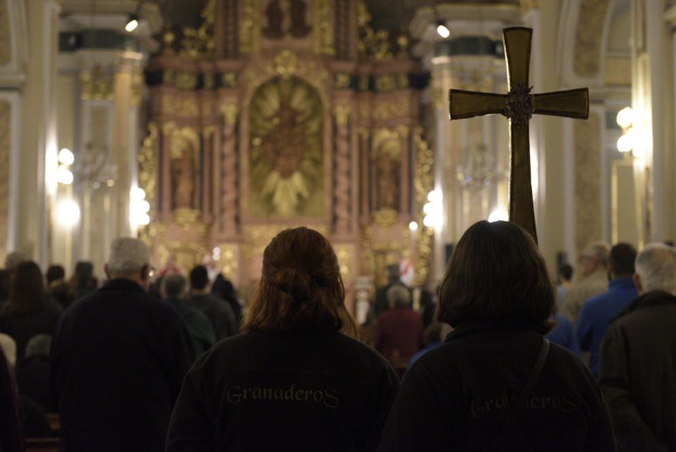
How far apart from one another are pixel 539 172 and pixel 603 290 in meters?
6.43

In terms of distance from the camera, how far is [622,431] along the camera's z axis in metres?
4.58

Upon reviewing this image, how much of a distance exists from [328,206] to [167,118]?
14.2 feet

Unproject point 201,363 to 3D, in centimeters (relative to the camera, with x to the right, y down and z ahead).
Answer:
(-40, 40, 315)

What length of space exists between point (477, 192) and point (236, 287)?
253 inches

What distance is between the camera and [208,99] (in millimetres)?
25922

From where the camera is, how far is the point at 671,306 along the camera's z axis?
4.64m

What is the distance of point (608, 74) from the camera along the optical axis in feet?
48.3

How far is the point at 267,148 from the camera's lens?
1017 inches

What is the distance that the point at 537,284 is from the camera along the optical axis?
2.81m

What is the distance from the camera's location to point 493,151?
2125 centimetres

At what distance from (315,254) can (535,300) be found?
70 centimetres

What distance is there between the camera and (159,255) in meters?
24.8

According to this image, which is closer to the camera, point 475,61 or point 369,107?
point 475,61

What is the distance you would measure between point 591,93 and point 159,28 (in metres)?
12.5

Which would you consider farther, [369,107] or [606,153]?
[369,107]

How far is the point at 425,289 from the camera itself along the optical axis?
44.3ft

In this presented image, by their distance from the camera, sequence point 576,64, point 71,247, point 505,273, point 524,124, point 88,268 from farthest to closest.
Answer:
point 71,247 → point 576,64 → point 88,268 → point 524,124 → point 505,273

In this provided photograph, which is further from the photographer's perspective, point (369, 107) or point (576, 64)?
point (369, 107)

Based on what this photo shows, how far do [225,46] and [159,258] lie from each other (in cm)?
546

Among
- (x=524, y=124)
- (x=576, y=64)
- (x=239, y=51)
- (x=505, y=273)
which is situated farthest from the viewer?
(x=239, y=51)

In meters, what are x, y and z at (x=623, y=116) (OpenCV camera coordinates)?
(3.09, -1.18, 11.60)

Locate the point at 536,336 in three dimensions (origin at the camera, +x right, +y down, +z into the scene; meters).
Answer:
(0.53, 0.29, 2.85)
